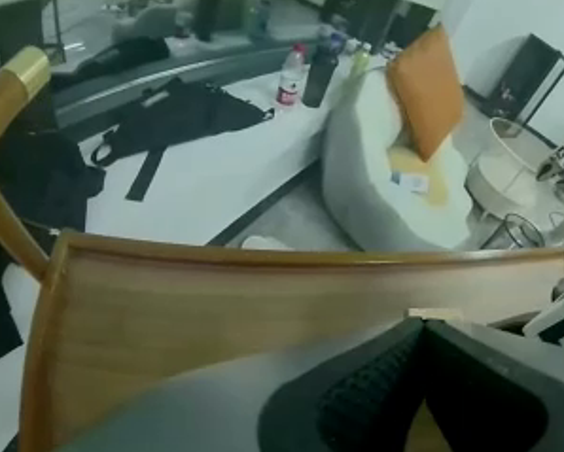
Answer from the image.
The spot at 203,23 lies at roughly 44 inches from the camera.
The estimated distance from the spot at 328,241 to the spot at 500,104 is 111 inches.
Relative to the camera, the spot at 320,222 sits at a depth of 46 inches.
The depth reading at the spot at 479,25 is 80 inches.
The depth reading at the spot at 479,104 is 97 inches.
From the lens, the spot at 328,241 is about 44 inches away.
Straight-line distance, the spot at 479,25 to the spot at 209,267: 134 inches.
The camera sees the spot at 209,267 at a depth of 10 inches.
